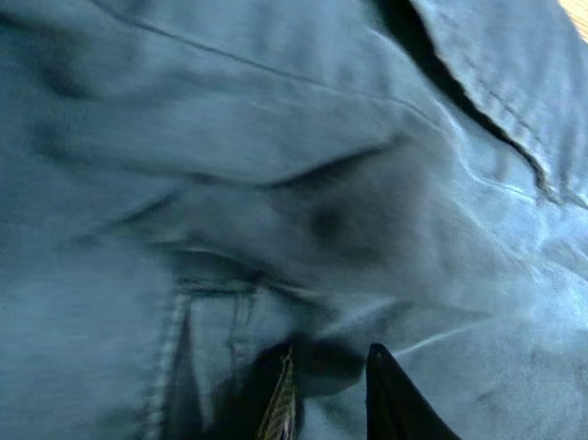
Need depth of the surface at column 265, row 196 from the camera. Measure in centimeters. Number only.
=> 10.0
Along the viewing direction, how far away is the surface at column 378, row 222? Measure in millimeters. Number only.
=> 109
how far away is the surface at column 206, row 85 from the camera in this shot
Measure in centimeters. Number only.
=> 9.1
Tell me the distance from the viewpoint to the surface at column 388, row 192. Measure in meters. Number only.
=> 0.111
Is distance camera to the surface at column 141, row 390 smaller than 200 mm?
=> yes
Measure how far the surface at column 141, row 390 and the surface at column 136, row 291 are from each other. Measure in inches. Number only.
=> 0.9
